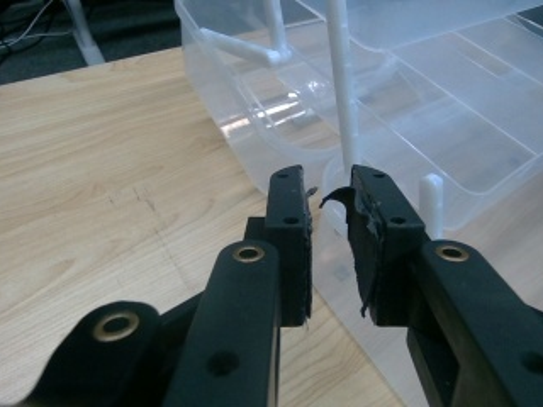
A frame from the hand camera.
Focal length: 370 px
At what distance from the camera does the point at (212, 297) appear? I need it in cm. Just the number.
6.4
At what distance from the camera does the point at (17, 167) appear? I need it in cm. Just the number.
33.8
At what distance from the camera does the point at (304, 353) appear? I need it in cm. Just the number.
25.0
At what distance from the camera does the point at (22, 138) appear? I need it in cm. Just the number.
36.1
